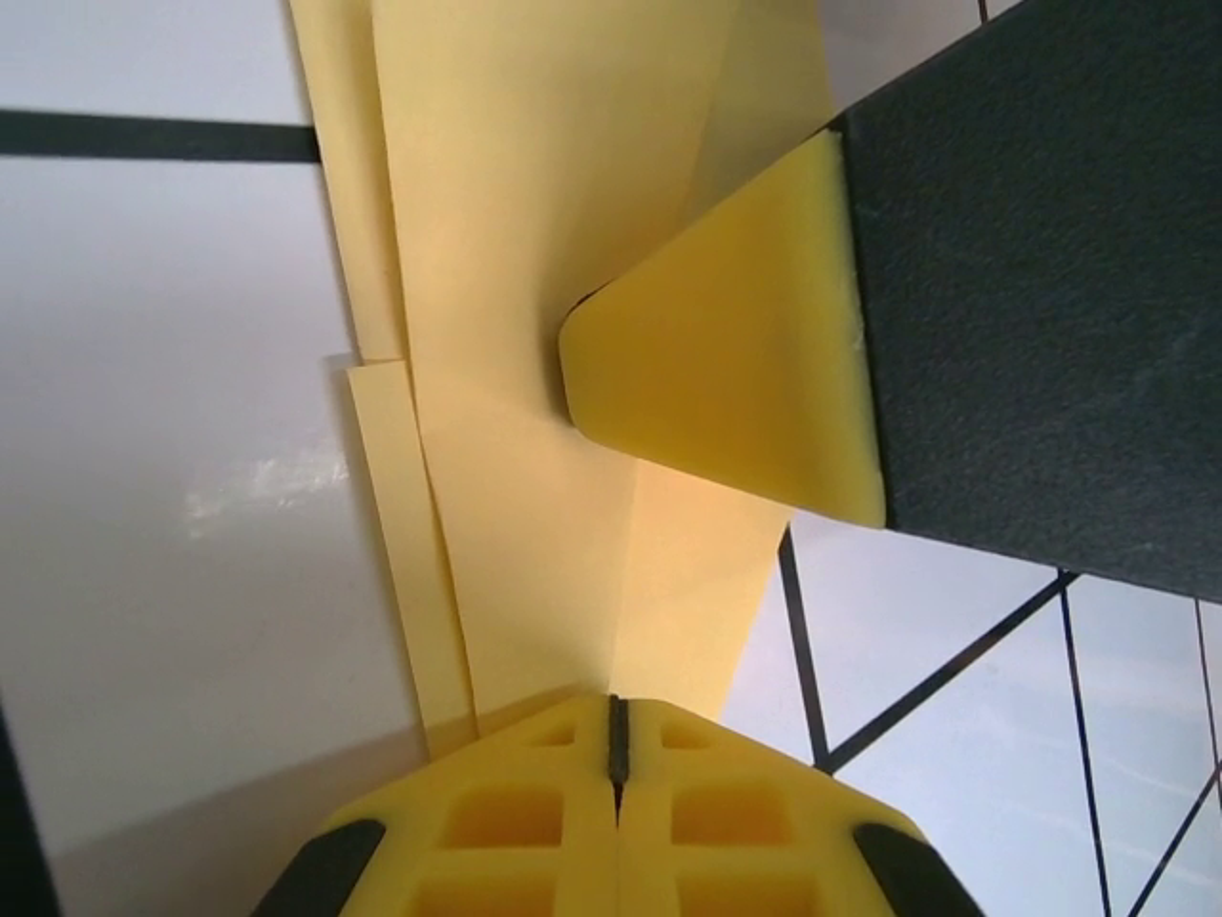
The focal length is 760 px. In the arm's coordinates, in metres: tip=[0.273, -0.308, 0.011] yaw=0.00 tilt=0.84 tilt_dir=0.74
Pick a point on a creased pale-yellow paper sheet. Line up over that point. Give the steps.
Creased pale-yellow paper sheet: at (562, 132)
Spot straight below the gripper: (595, 730)
Gap right in the image ~ -0.008 m
Gap up in the image ~ 0.075 m
Image right, in the arm's axes = (cos(yaw), sin(yaw)) = (cos(0.00), sin(0.00)) = (1.000, 0.000)
Image up, in the arm's axes = (-sin(yaw), cos(yaw)) = (0.000, 1.000)
Move = gap right * image right + gap up * image up = -0.008 * (1.000, 0.000) + 0.075 * (0.000, 1.000) = (-0.008, 0.075) m
New position = tip + move = (0.273, -0.308) + (-0.008, 0.075) = (0.265, -0.233) m
Distance to move = sqrt((-0.008)**2 + 0.075**2) = 0.075 m
Lined up before the move (within 0.02 m)? 0.075 >= 0.02, so no
